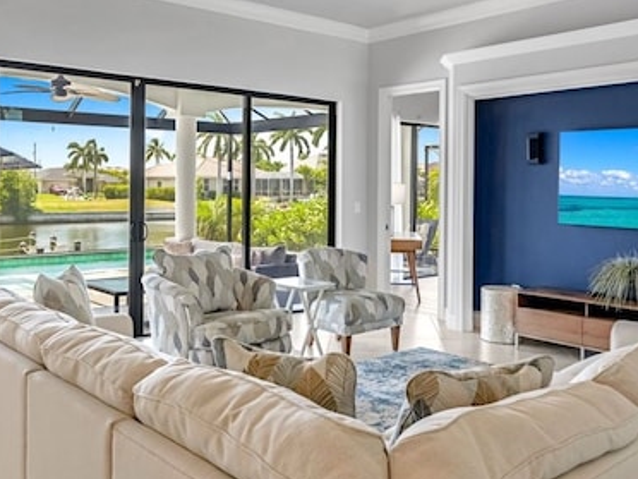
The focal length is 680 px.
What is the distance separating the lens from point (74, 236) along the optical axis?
5.69 meters

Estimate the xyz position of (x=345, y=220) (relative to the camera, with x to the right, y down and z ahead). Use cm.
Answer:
(29, -21, 727)

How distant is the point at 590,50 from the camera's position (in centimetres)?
524

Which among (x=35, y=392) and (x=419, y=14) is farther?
(x=419, y=14)

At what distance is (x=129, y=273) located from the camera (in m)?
5.98

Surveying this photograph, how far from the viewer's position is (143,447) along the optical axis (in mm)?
1503

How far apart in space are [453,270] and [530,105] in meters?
1.67

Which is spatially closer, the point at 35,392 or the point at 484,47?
the point at 35,392

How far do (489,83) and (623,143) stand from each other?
126 cm

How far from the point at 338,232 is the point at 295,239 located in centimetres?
47

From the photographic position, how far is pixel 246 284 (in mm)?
4910

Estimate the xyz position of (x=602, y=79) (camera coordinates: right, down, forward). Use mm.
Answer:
(2212, -1243, 5187)

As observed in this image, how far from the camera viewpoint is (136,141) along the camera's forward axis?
5.92 metres

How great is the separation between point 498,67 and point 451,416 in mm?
5088

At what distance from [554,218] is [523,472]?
4909mm

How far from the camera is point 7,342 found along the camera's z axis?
7.62ft

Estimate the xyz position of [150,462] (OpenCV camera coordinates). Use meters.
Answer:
(-0.35, 0.46, 1.47)

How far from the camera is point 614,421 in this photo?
1.46 metres

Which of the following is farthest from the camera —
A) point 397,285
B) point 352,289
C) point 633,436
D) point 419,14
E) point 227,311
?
point 397,285

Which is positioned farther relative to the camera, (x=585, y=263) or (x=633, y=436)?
(x=585, y=263)

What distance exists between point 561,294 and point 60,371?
435cm

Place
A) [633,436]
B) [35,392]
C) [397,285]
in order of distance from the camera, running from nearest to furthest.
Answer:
[633,436], [35,392], [397,285]

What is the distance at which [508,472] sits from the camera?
3.92 feet
